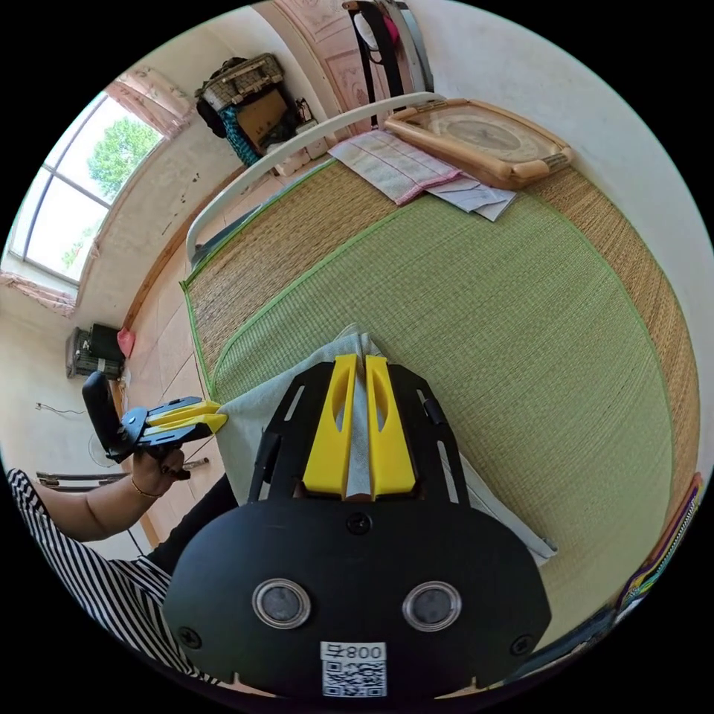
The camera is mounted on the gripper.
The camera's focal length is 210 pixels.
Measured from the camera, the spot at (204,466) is 117.8 cm away.
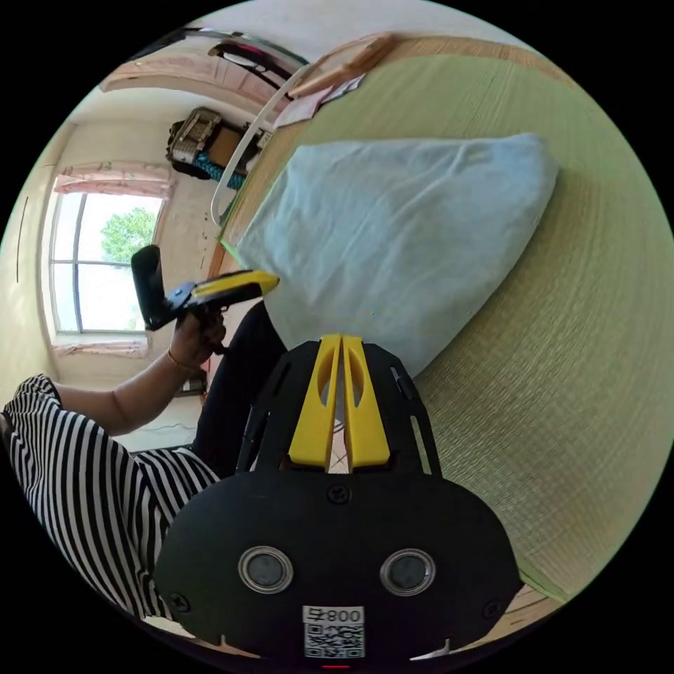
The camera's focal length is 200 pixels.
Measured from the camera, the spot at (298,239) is 27.6 cm away.
